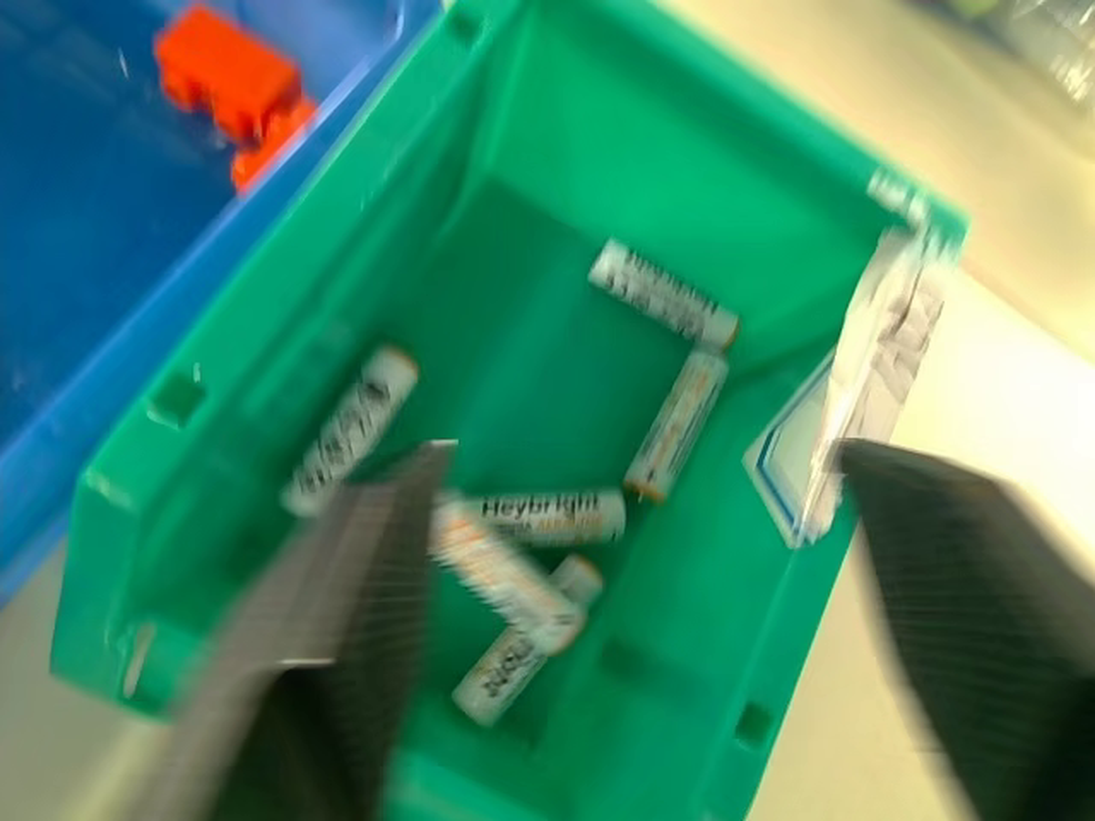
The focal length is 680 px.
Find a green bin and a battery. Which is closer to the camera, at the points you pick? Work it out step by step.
Green bin: pixel (541, 129), depth ≈ 19.5 cm
Battery: pixel (621, 272), depth ≈ 22.7 cm
Comparison: 19.5 < 22.7
Closer: green bin
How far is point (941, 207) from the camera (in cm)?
15.8
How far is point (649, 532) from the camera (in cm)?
21.5
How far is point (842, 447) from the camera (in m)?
0.099
